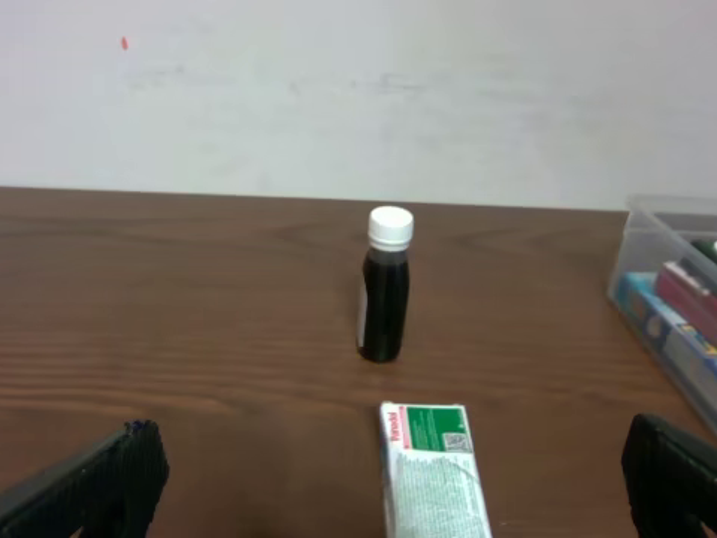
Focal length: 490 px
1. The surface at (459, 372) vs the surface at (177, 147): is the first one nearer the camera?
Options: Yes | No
Yes
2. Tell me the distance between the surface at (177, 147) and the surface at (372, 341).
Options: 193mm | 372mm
372mm
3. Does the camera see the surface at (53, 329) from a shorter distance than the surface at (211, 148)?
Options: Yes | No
Yes
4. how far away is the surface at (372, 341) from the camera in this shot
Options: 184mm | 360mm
360mm
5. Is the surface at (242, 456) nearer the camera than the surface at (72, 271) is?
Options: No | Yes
Yes
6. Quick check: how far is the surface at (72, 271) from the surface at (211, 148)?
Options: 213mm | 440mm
213mm
